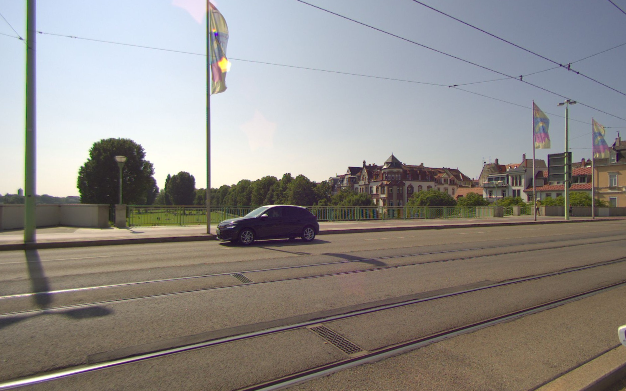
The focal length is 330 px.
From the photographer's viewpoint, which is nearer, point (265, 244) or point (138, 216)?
point (265, 244)

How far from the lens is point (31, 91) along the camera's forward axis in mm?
11531

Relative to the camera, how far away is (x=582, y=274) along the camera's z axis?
6272mm

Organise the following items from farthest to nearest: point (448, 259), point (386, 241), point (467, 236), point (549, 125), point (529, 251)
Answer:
point (549, 125)
point (467, 236)
point (386, 241)
point (529, 251)
point (448, 259)

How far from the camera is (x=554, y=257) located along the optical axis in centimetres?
801

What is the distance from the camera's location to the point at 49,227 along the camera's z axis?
14.4 m

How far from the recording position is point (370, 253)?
835 cm

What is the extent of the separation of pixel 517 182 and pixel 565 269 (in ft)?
248

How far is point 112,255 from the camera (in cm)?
878

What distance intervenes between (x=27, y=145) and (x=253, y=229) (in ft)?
26.8

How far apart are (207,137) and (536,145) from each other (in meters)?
27.4

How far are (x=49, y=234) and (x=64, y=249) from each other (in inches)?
125

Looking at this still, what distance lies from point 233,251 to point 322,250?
2623 millimetres

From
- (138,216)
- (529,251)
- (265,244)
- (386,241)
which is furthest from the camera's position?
(138,216)

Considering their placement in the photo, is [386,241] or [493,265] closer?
[493,265]

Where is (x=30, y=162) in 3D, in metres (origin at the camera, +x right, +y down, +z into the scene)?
(-9.75, -1.09, 11.43)

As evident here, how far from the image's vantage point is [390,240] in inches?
471

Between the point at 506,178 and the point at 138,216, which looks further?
the point at 506,178

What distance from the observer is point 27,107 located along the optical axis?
1140cm

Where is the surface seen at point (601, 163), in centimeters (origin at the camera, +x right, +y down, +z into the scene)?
(5039, -546, 5696)

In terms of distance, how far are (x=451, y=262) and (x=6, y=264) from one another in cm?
1006

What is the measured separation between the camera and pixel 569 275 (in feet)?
20.5

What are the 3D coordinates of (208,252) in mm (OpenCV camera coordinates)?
(-2902, 1528, 9151)
